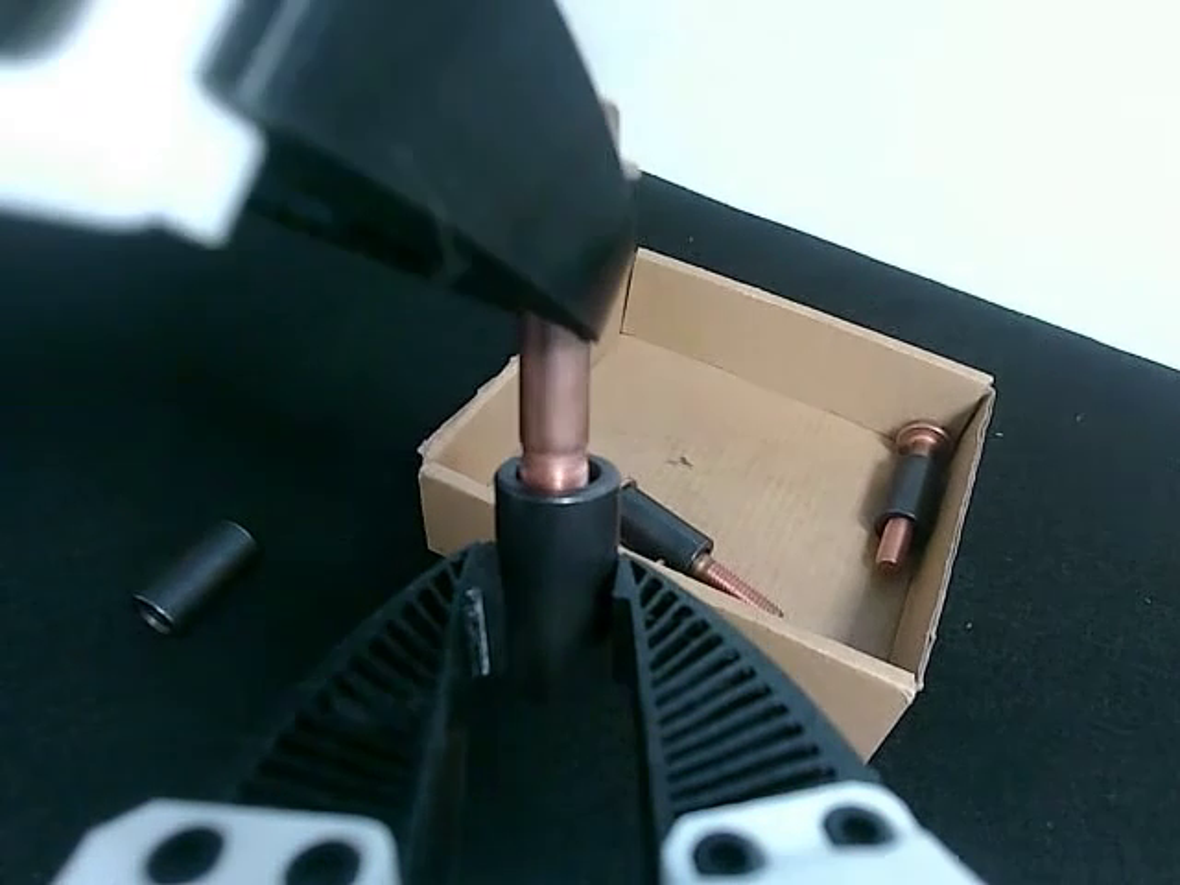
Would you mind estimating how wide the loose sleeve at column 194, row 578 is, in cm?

1.5 cm

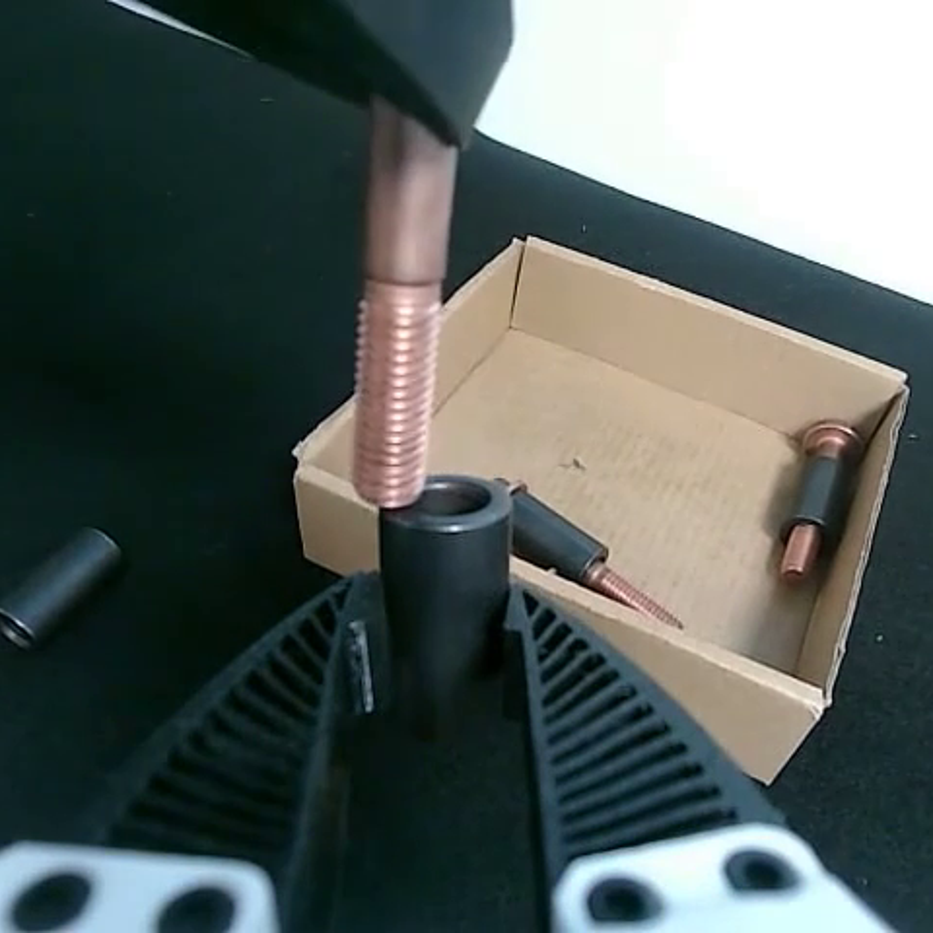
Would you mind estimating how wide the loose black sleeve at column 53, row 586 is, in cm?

1.6 cm

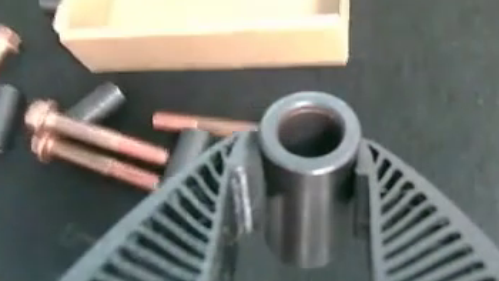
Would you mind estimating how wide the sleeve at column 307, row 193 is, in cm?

1.7 cm

